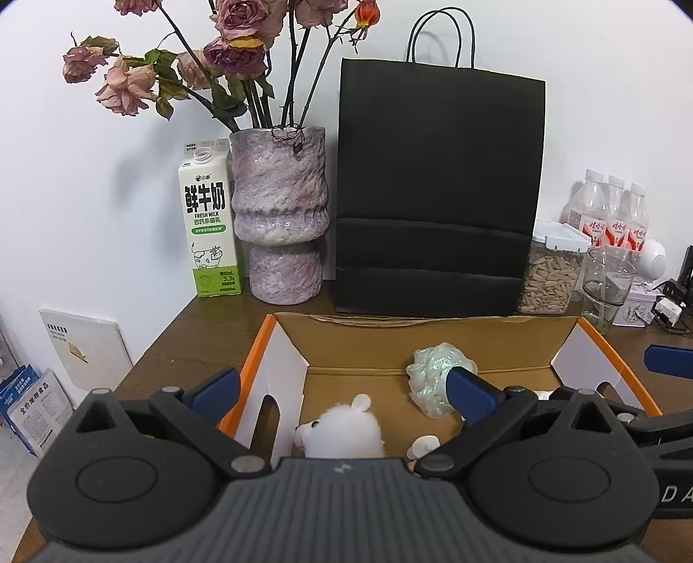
I'd like the distance from the camera to the white plush toy at pixel (347, 433).
(A) 20 centimetres
(B) 33 centimetres
(C) 13 centimetres
Answer: (A) 20 centimetres
Depth-wise, which is further back, the black paper bag at pixel (438, 195) or the milk carton at pixel (208, 221)?
(A) the milk carton
(B) the black paper bag
Answer: (A) the milk carton
Camera-to-pixel (560, 300) range?
(A) 23 centimetres
(B) 42 centimetres
(C) 13 centimetres
Answer: (B) 42 centimetres
At what distance from the camera does the iridescent plastic wad at pixel (429, 381) appear?
(A) 46 centimetres
(B) 26 centimetres
Answer: (B) 26 centimetres
Verify: the open cardboard box at pixel (354, 346) has smaller depth from the camera than pixel (202, 156).
(A) No
(B) Yes
Answer: (B) Yes
Estimate the camera's range to pixel (526, 254).
(A) 72 centimetres
(B) 38 centimetres
Answer: (B) 38 centimetres
Estimate the distance from the camera to pixel (73, 279).
(A) 137 centimetres
(B) 94 centimetres
(C) 44 centimetres
(D) 64 centimetres
Answer: (D) 64 centimetres
Estimate the distance that separates the open cardboard box at pixel (354, 346) and the iridescent plastic wad at pixel (429, 381).
(A) 6 centimetres
(B) 12 centimetres
(C) 8 centimetres
Answer: (C) 8 centimetres
